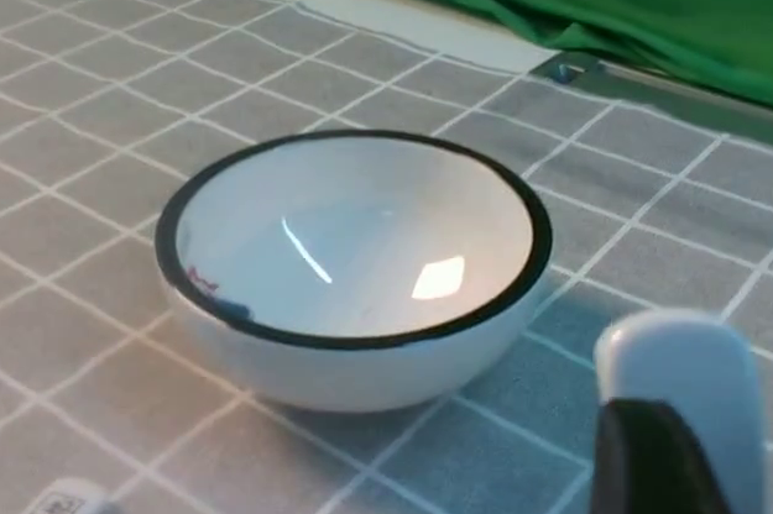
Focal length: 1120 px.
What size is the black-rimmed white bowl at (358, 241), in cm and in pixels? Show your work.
Real span: about 10.3 cm
Edges: (160, 271), (544, 271)
Apparent span = 544 - 160 = 384 px
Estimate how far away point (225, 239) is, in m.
0.338
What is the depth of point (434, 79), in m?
0.513
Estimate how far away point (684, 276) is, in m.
0.385
